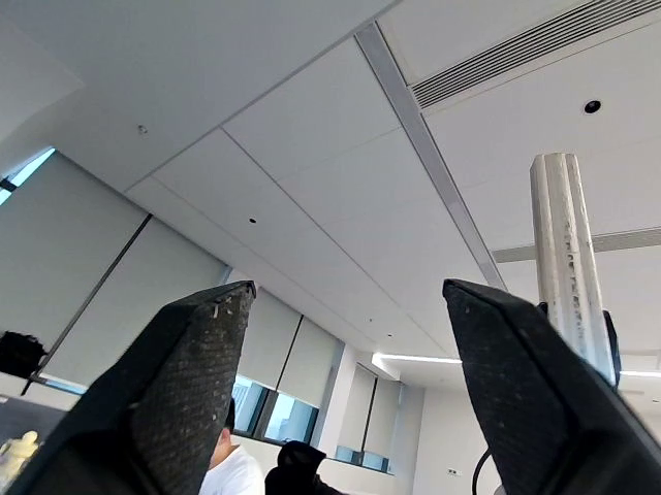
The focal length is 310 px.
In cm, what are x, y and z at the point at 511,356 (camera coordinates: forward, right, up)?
(6.4, 3.5, -1.8)

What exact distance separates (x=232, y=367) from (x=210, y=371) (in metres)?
0.014

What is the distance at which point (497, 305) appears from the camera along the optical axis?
71 mm

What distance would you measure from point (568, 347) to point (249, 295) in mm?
83

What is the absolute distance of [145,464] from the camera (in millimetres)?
52

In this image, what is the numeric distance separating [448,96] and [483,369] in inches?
60.52

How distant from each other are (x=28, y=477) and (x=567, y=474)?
0.079 metres

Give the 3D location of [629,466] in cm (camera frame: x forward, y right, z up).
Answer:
(4.2, 4.0, -2.7)

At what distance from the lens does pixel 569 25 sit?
103.9 centimetres

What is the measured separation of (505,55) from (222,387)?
59.17 inches

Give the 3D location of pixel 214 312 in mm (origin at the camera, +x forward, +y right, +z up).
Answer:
(76, -31, -11)

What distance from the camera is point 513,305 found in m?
0.070

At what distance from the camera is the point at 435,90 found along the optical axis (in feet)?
4.389

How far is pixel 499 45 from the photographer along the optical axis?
3.763 ft

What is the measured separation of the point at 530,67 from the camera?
46.58 inches

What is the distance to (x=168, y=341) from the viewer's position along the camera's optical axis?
62 millimetres

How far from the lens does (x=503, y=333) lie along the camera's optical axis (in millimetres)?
67
